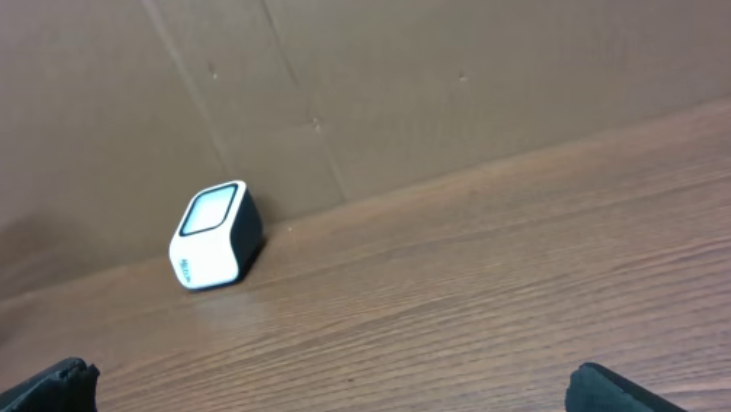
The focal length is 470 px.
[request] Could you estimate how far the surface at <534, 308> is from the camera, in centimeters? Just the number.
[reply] 35.8
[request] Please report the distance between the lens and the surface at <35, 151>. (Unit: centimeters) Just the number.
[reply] 69.2
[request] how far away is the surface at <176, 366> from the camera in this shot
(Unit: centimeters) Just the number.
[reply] 45.3
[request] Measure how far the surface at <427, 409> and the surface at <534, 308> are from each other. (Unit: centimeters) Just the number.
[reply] 11.4
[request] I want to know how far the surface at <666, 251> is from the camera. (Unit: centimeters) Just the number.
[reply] 36.4
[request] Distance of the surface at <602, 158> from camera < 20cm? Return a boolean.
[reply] false
